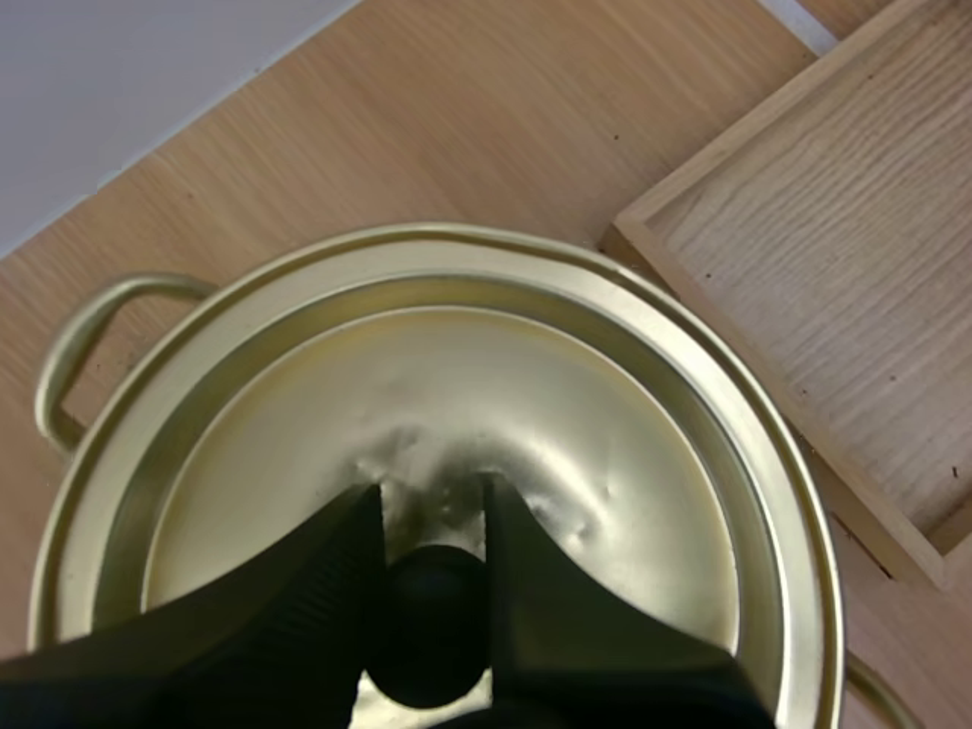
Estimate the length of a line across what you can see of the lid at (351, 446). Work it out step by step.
True size ≈ 16.7 cm
Opposite edges: (98, 419), (814, 496)
Size in pixels = √((814 - 98)² + (496 - 419)²) = 720 px
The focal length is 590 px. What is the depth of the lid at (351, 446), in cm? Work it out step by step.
Depth = focal length × true size / size in pixels = 590 × 16.7 / 720 = 13.7 cm
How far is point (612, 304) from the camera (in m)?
0.142
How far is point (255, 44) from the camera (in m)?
0.244
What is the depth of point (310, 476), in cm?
14.1
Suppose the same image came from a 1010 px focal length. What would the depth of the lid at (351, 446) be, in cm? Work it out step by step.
Depth = focal length × true size / size in pixels = 1010 × 16.7 / 720 = 23.4 cm
